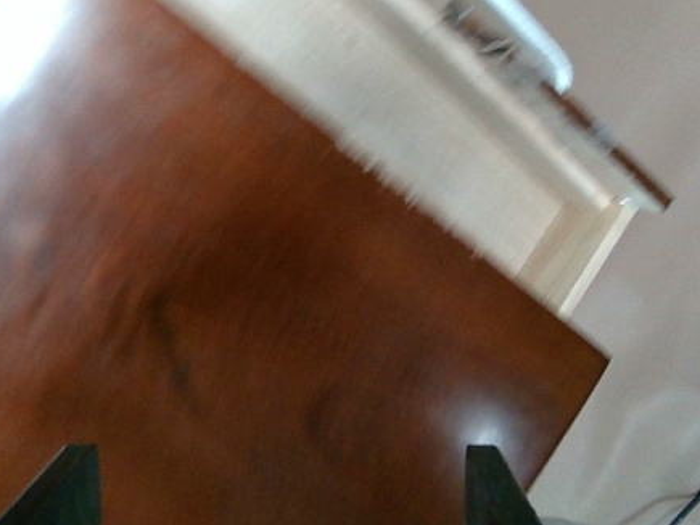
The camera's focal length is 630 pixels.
* **dist the surface at (467, 247) to the surface at (504, 45):** 11.8 cm
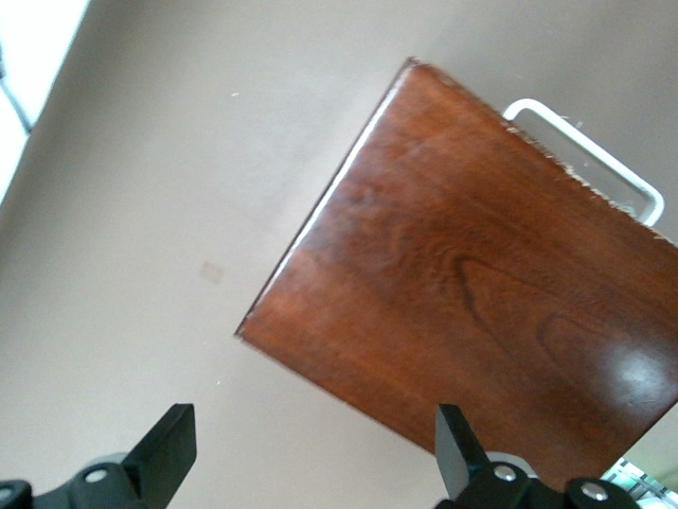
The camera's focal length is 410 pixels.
* **dist the surface at (144, 450) to the surface at (532, 436):** 33.9 cm
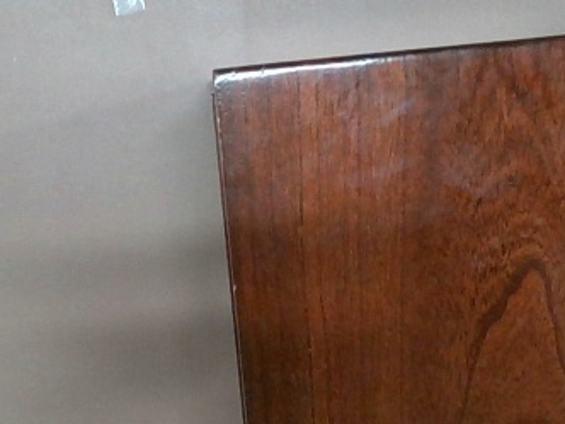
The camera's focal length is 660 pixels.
* **dist the surface at (58, 65) to the surface at (58, 394):** 28.0 cm
